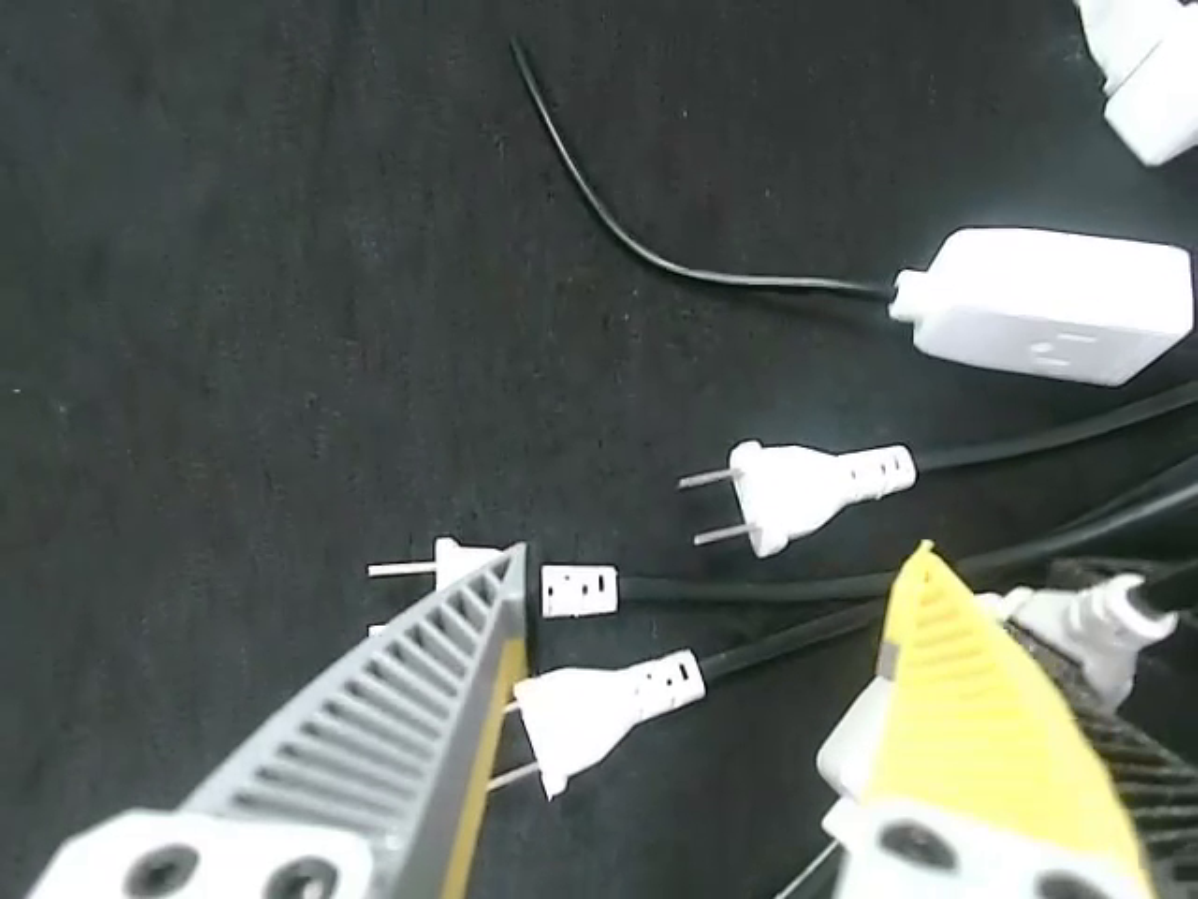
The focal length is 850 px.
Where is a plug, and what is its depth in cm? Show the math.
Location: (792, 487)
Edges: (777, 448), (817, 529)
Span in pixels = √((817 - 777)² + (529 - 448)²) = 90 px
Actual span ≈ 1.9 cm
Depth = focal length × actual span / span in pixels = 850 × 1.9 / 90 = 17.9 cm
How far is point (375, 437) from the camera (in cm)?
19.5
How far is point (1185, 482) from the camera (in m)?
0.184
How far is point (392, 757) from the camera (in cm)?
8.5
